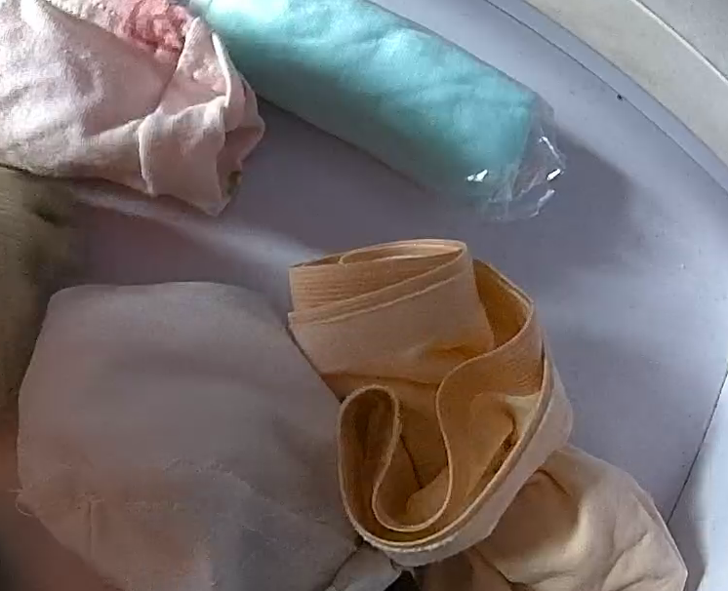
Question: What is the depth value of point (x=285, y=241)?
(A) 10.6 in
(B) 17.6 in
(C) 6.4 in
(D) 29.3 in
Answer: C

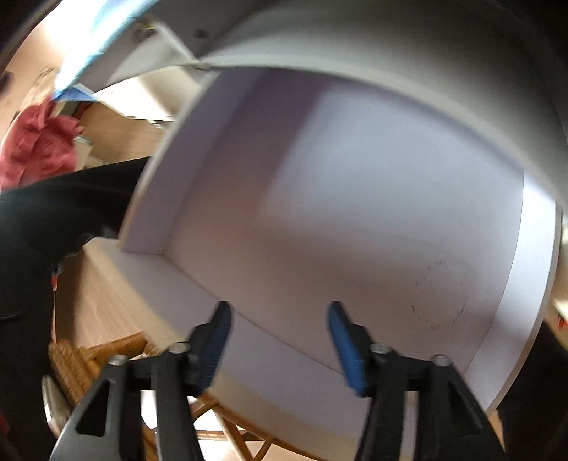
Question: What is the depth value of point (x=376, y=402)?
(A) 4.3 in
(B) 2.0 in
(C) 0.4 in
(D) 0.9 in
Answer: B

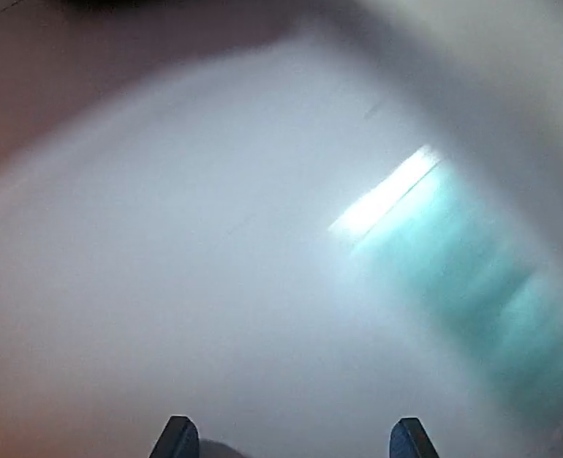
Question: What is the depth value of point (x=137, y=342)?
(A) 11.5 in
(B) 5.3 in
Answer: B

